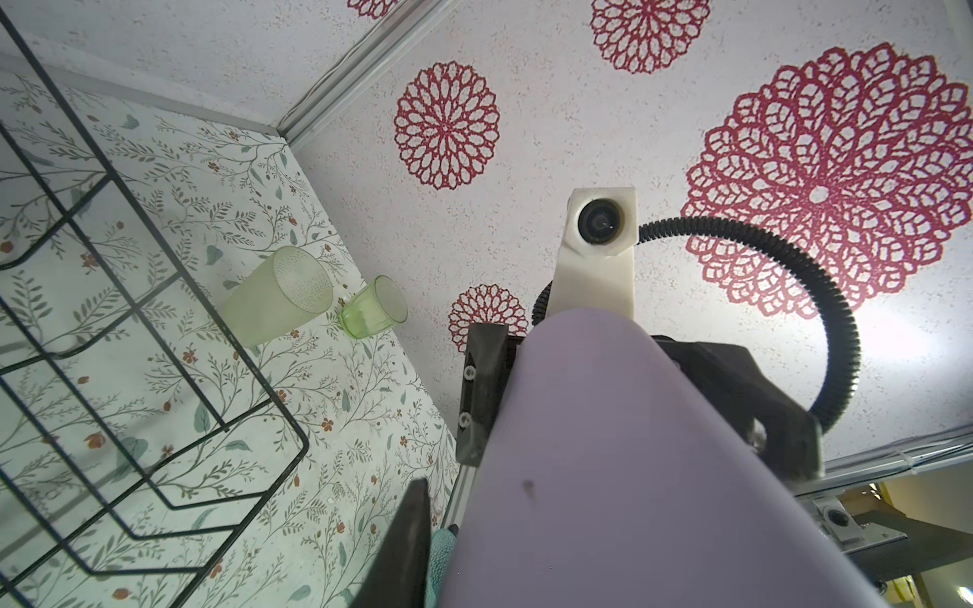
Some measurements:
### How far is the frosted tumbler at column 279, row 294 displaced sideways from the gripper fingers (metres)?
left 0.175 m

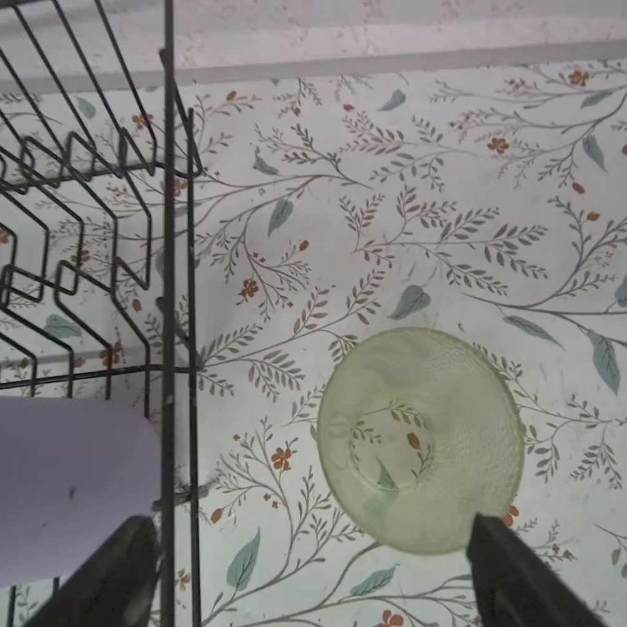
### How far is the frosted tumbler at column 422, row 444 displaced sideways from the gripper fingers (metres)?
right 0.042 m

